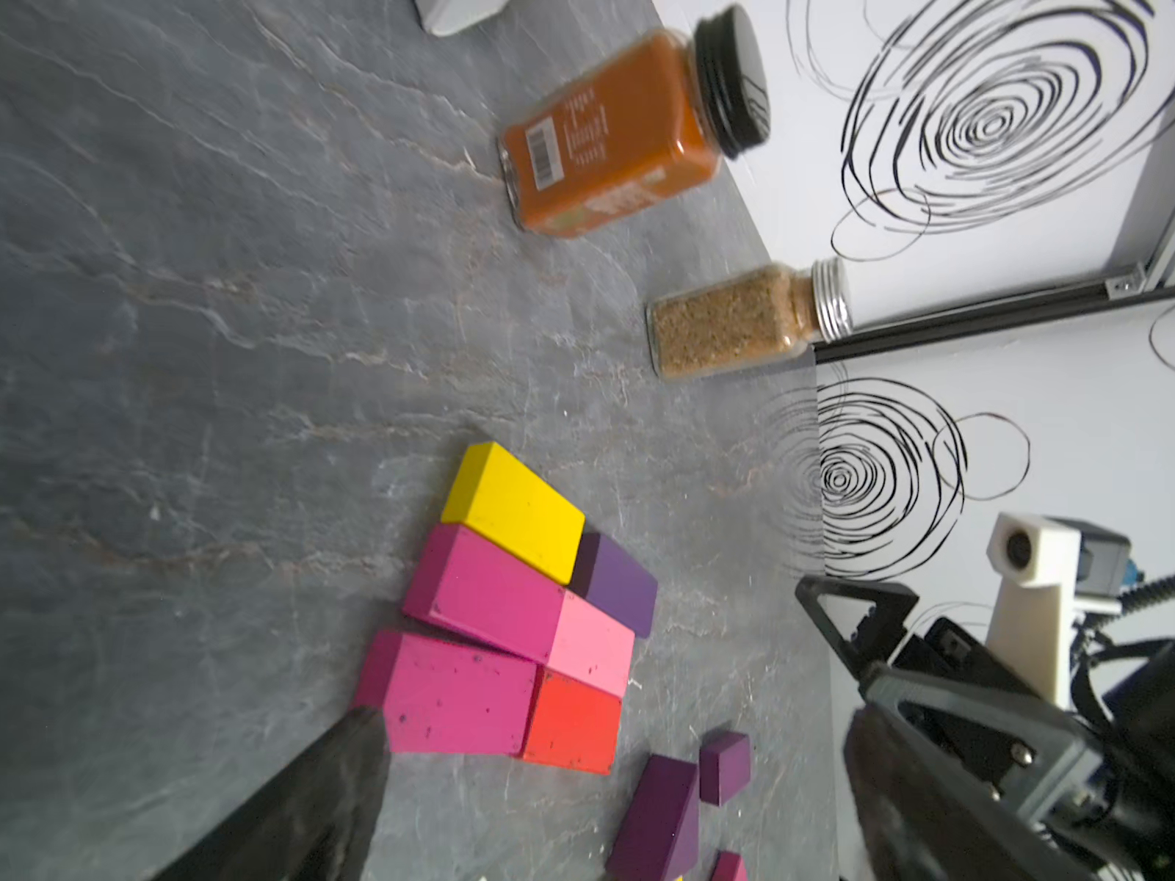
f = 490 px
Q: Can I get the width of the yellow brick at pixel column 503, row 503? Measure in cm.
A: Maybe 2.9 cm.
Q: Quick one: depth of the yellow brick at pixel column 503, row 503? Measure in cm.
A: It's roughly 17.9 cm from the lens.
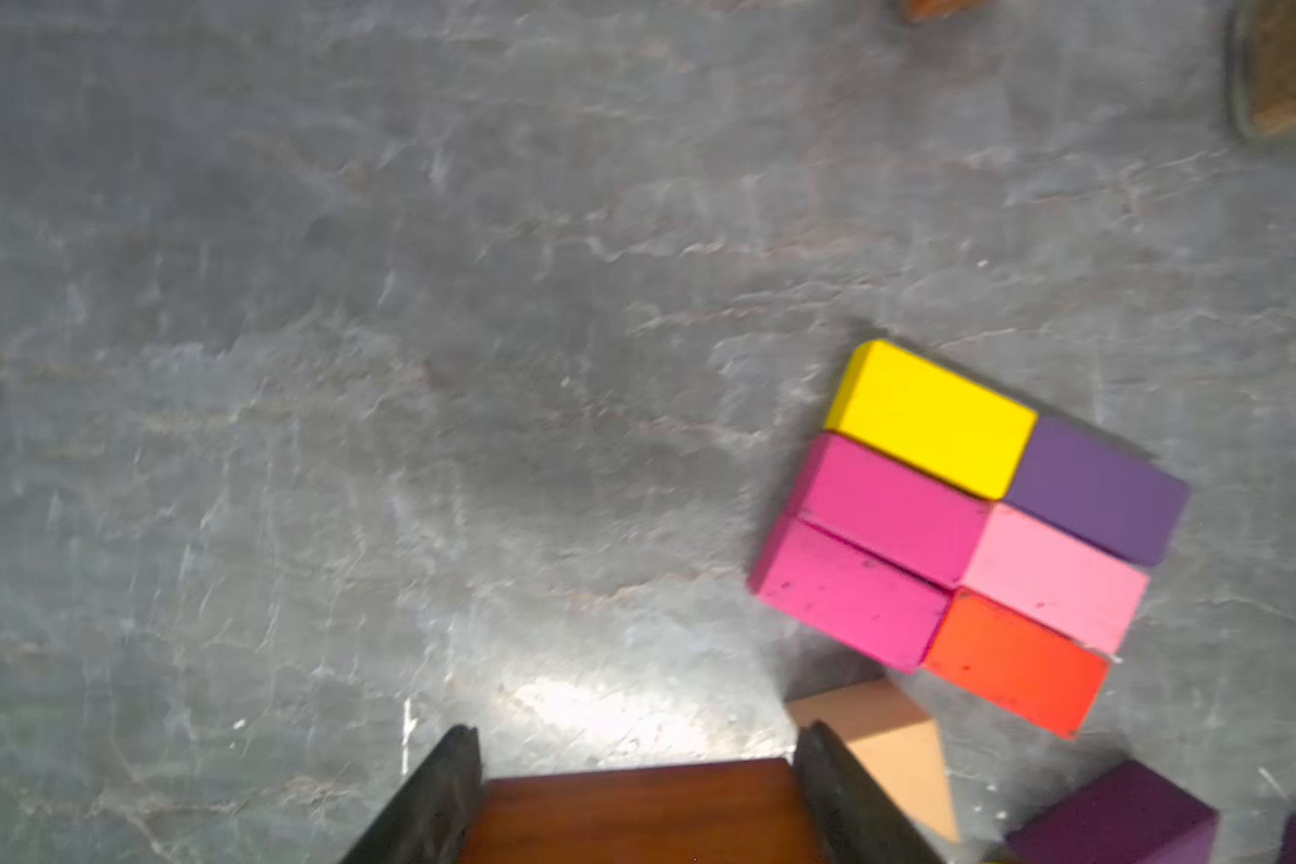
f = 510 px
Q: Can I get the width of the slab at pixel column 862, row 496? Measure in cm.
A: Maybe 2.9 cm.
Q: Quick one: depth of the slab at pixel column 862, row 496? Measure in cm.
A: It's roughly 16.8 cm from the lens.
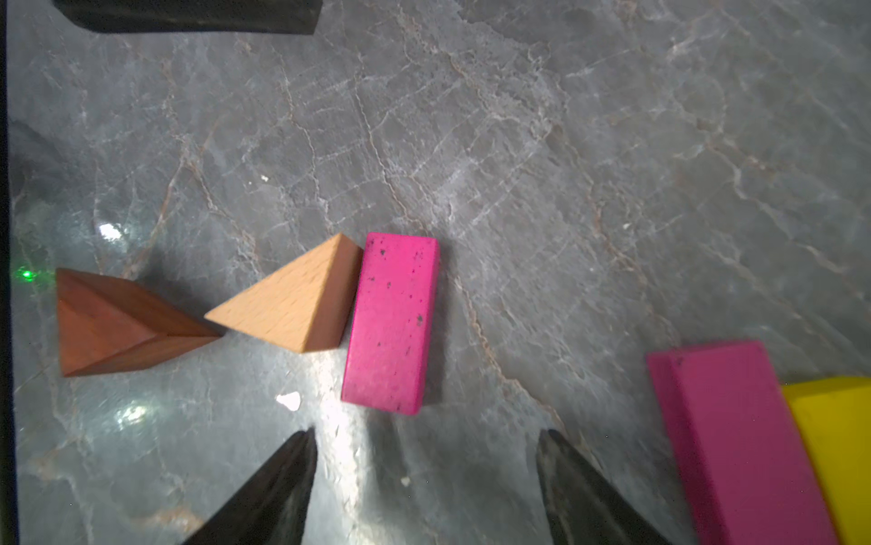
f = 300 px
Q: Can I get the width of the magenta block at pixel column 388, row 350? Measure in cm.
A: Maybe 2.9 cm.
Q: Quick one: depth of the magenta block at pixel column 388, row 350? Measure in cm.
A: It's roughly 11.1 cm from the lens.
